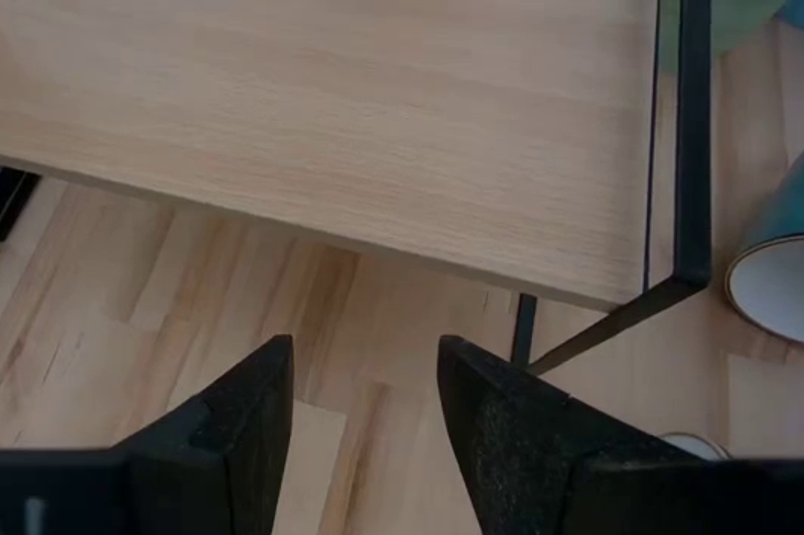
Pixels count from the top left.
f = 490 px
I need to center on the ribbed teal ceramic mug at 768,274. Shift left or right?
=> right
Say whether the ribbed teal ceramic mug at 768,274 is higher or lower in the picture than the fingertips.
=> higher
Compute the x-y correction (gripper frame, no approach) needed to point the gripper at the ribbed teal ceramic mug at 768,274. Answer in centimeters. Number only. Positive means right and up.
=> [26.6, -4.7]
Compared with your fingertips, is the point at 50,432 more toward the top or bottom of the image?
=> bottom
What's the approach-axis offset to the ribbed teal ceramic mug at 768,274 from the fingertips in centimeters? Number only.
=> 19.2
